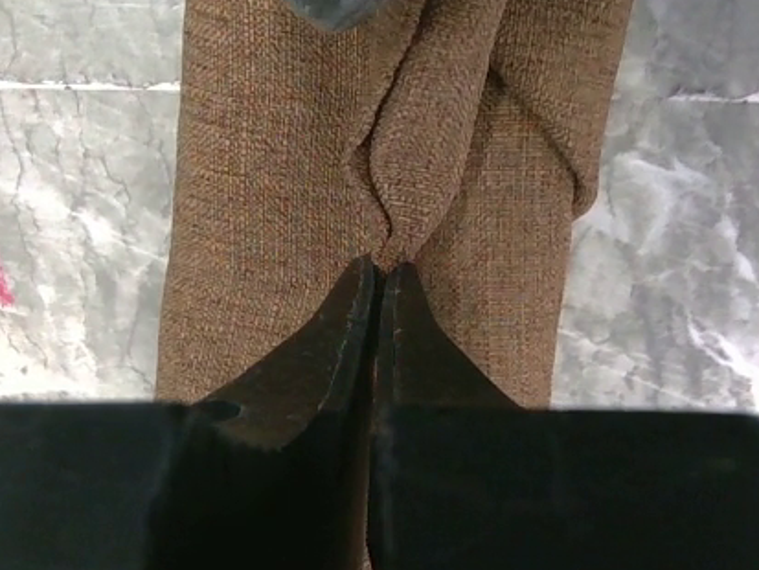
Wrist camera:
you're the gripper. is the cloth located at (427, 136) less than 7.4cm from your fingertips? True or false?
true

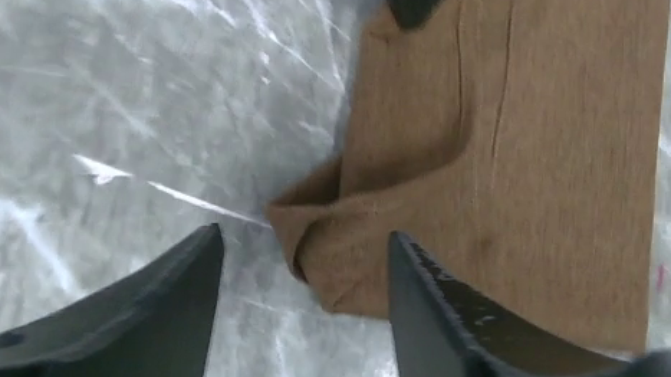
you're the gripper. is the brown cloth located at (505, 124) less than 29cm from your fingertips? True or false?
true

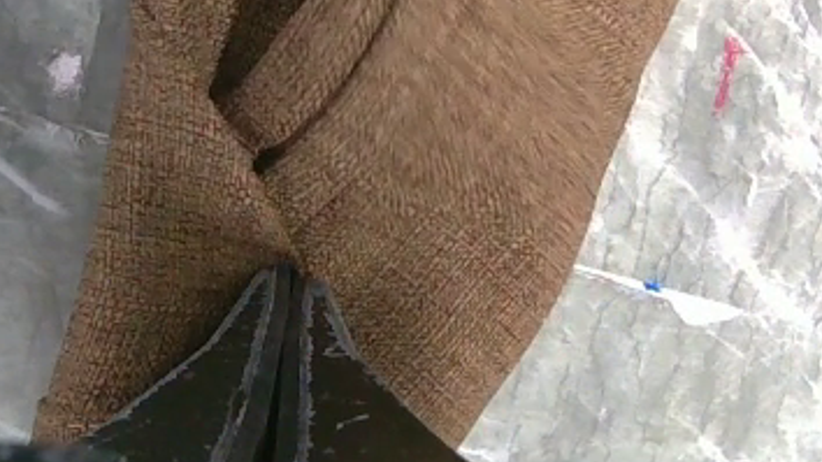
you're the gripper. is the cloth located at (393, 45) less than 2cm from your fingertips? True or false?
false

